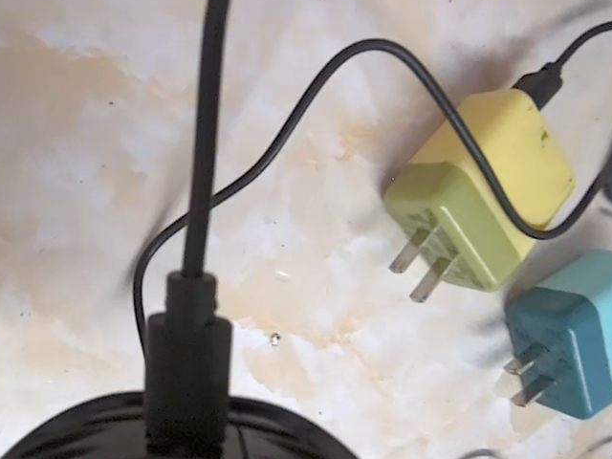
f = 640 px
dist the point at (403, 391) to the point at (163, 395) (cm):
17
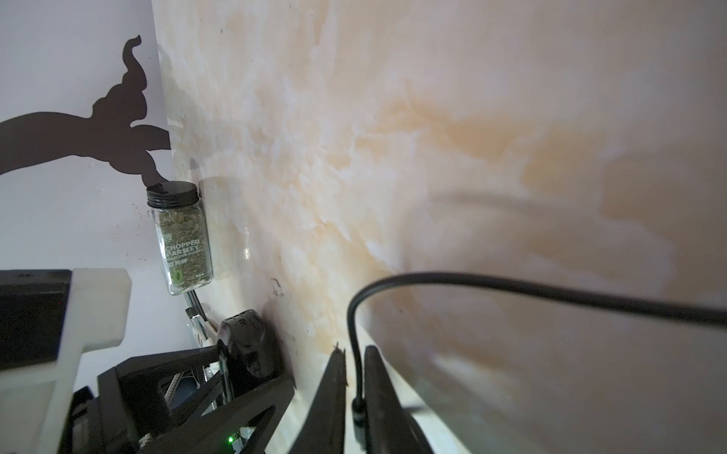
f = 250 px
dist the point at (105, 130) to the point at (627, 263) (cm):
50
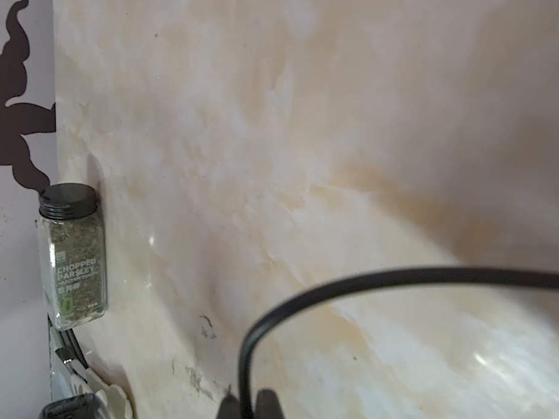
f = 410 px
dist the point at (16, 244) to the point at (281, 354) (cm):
47
